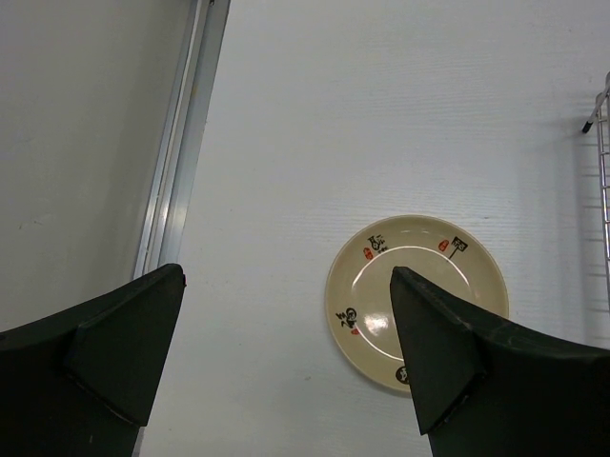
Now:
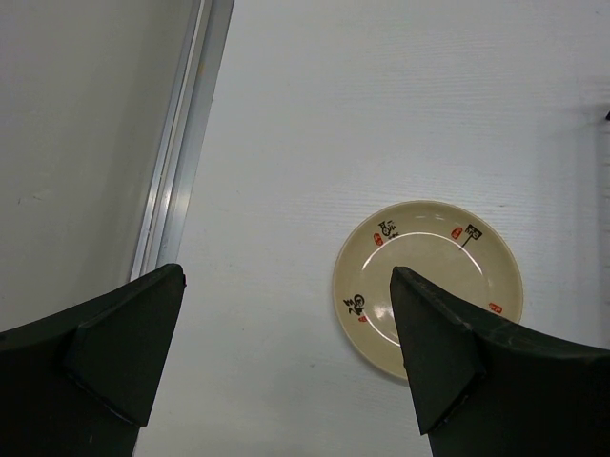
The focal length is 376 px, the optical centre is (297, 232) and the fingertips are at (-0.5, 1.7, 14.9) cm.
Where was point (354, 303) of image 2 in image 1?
[346, 316]
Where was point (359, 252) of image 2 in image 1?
[350, 267]
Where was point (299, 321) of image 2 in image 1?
[294, 335]
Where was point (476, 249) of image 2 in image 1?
[462, 261]
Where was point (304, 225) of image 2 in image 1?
[297, 240]
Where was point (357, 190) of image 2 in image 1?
[348, 206]
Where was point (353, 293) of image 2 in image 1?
[345, 307]
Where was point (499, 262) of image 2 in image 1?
[485, 272]
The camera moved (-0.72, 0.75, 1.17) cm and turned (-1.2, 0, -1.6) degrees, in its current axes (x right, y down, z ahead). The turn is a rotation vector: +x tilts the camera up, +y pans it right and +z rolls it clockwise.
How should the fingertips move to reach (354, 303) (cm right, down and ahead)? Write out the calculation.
Match in image 1: (346, 316)
Lens distortion: small
With the camera's turn undone = (346, 316) rotated by (1.2, 0, 1.6) degrees = (344, 309)
Parallax in x = 344 − 354 = -10 px
Pixels from centre = 344 − 297 = 47 px
Depth = (focal length × move right − pixels from centre × move ahead) / parallax = (376 × (-0.72) − 47 × 1.17) / (-10) = (-270.72 − 54.99) / (-10) = -325.71 / (-10) = 32.6 cm
Right of the camera = (x − centre x) × depth / focal length = (354 − 297) × 32.6 / 376 = 4.9 cm
Down from the camera = (y − centre y) × depth / focal length = (303 − 232) × 32.6 / 376 = 6.2 cm
From the fingertips = (right, down, depth) − fingertips = (4.9, 6.2, 32.6) − (-0.5, 1.7, 14.9) = (5.4, 4.5, 17.7) cm
Would closing now pinch that exact spot? no
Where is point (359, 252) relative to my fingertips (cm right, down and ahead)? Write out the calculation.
Match in image 1: (350, 267)
Lens distortion: small
With the camera's turn undone = (350, 267) rotated by (1.2, 0, 1.6) degrees = (349, 261)
Parallax in x = 349 − 359 = -10 px
Pixels from centre = 349 − 297 = 52 px
Depth = (focal length × move right − pixels from centre × move ahead) / parallax = (376 × (-0.72) − 52 × 1.17) / (-10) = (-270.72 − 60.84) / (-10) = -331.56 / (-10) = 33.2 cm
Right of the camera = (x − centre x) × depth / focal length = (359 − 297) × 33.2 / 376 = 5.5 cm
Down from the camera = (y − centre y) × depth / focal length = (252 − 232) × 33.2 / 376 = 1.8 cm
From the fingertips = (right, down, depth) − fingertips = (5.5, 1.8, 33.2) − (-0.5, 1.7, 14.9) = (6.0, 0.1, 18.3) cm
Would closing now pinch that exact spot? no
